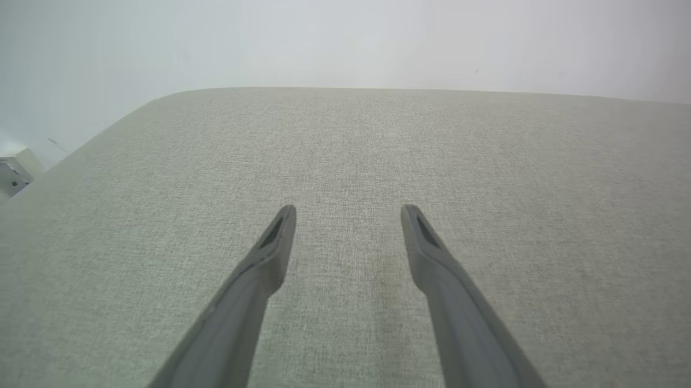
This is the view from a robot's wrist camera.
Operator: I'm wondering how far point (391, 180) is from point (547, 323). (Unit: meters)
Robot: Approximately 0.140 metres.
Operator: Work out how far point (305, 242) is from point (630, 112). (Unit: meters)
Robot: Approximately 0.468 metres.
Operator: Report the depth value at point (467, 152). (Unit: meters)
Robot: Approximately 0.252 metres.
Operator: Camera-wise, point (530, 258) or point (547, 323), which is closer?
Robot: Point (547, 323).
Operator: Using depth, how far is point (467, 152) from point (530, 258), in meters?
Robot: Approximately 0.118 metres.
